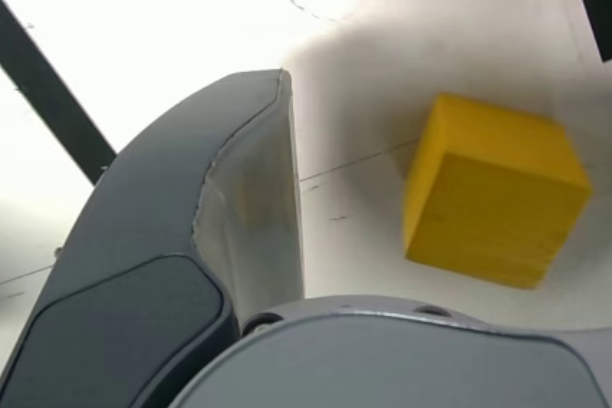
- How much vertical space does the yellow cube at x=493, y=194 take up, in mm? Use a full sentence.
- The yellow cube at x=493, y=194 rises 41 millimetres from the table.
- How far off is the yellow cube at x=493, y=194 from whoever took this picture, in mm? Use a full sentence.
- The range from the camera to the yellow cube at x=493, y=194 is 152 millimetres.
